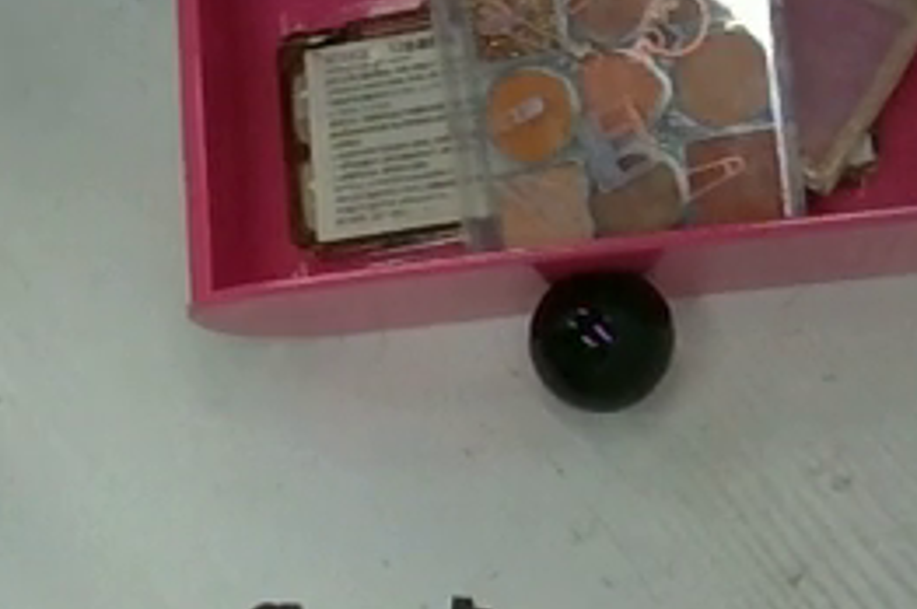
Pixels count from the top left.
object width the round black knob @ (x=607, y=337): 2.8 cm
